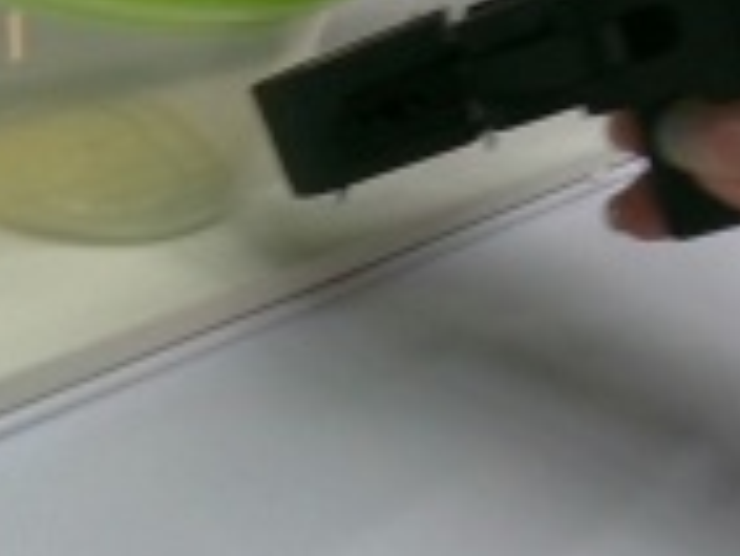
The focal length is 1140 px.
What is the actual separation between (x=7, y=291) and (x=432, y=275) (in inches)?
4.44

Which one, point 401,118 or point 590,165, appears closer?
point 401,118

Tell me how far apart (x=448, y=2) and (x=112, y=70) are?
213mm

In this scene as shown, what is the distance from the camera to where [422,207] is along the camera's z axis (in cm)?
29.6

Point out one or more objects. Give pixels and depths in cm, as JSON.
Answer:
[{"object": "tub", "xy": [97, 2], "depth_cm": 20.9}]

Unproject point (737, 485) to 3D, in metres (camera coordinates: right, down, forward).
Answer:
(0.081, 0.046, 0.255)

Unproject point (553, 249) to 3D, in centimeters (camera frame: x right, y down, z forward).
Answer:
(5.0, -0.7, 32.2)

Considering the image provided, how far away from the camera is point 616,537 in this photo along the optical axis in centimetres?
23.0

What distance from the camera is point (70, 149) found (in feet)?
0.77

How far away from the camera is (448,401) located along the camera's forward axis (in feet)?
0.83

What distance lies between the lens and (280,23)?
23.0 cm

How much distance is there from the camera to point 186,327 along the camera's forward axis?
0.24 m

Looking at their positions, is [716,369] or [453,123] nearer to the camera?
[453,123]

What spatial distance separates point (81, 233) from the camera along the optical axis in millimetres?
246

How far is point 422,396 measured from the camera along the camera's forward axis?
25.3 centimetres

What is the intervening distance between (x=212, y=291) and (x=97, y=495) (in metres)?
0.06

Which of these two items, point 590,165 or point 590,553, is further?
point 590,165

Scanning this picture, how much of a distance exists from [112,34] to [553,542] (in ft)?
0.43
